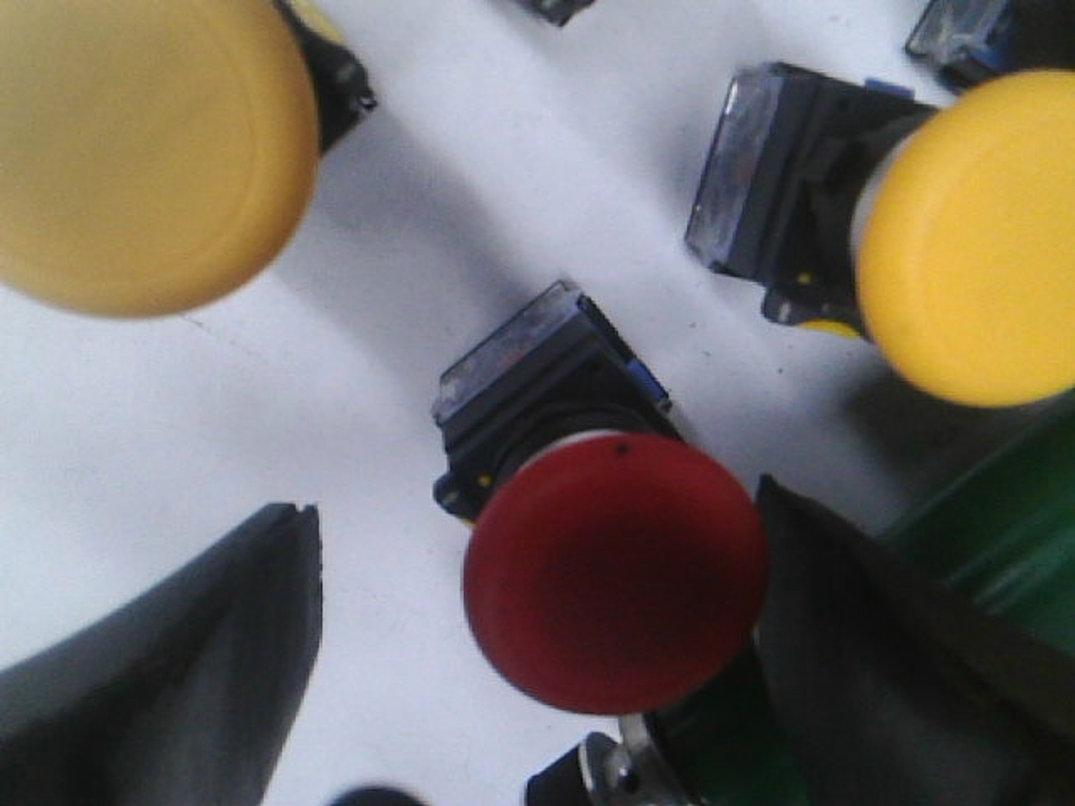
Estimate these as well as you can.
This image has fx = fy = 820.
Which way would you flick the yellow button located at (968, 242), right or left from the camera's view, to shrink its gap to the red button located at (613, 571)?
left
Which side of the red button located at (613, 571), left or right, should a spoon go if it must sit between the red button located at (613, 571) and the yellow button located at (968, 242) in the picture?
right
